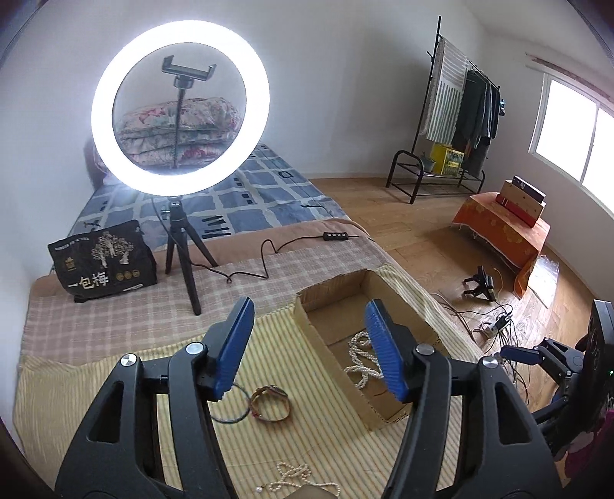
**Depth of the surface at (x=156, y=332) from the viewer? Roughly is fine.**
33 centimeters

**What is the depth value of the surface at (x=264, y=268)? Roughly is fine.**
50 centimeters

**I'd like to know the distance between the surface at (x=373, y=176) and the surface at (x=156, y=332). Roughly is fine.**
216 centimeters

